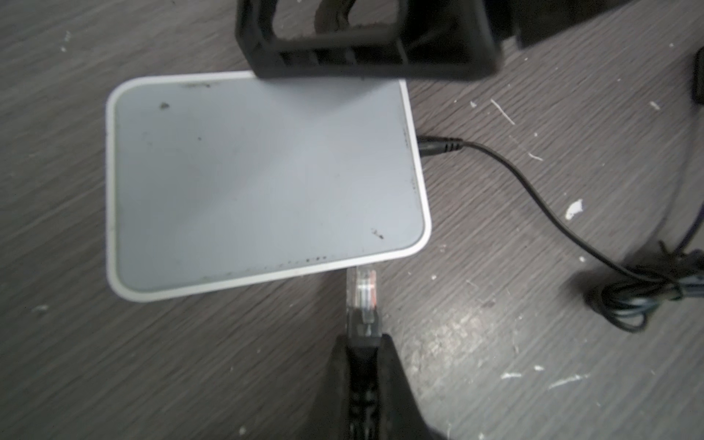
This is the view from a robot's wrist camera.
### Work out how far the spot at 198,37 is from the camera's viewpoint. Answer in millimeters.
112 mm.

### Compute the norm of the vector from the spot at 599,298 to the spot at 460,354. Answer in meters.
0.071 m.

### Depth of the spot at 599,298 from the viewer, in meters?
0.114 m.

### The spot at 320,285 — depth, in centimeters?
10.2 cm.

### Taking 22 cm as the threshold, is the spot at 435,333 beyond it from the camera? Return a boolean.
False

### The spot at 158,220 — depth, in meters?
0.079 m.

